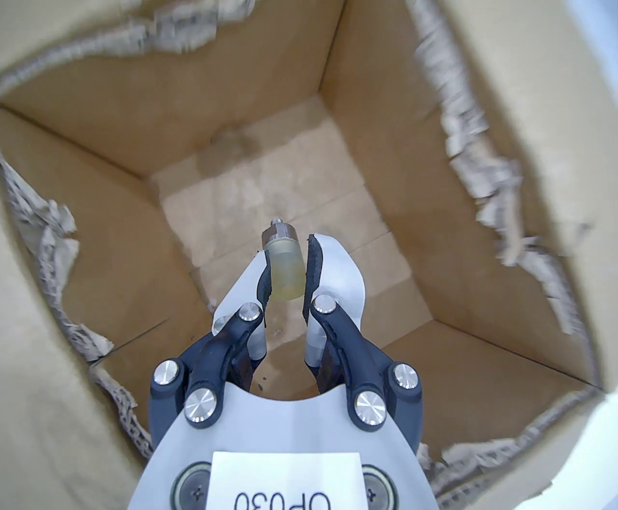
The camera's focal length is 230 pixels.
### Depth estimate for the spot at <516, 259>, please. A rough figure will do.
13 cm.

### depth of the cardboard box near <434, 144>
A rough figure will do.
14 cm.

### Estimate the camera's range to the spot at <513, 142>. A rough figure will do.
11 cm.

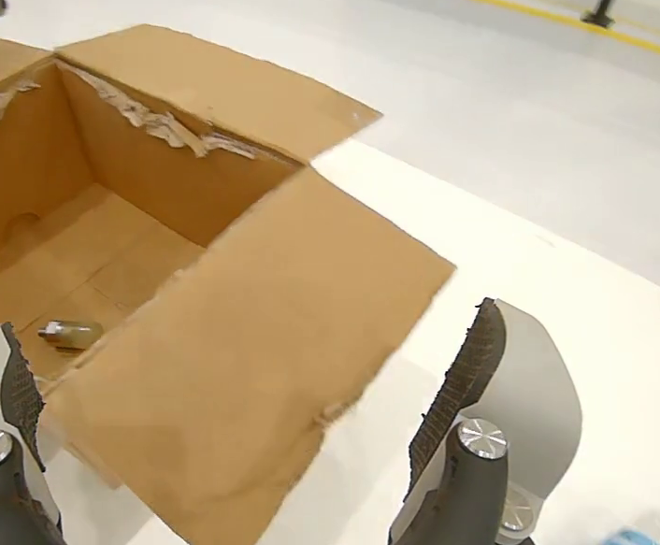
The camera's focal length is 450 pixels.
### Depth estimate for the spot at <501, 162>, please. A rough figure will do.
167 cm.

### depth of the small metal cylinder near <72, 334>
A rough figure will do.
37 cm.

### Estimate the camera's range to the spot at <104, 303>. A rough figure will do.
41 cm.

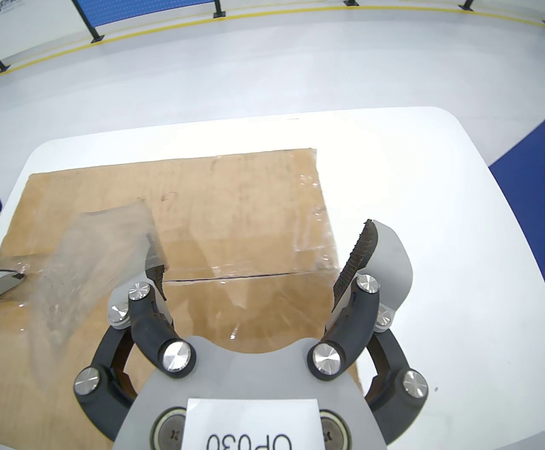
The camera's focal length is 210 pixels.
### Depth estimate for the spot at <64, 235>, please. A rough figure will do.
18 cm.

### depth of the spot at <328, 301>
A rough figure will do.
15 cm.

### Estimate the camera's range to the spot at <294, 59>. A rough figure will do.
159 cm.

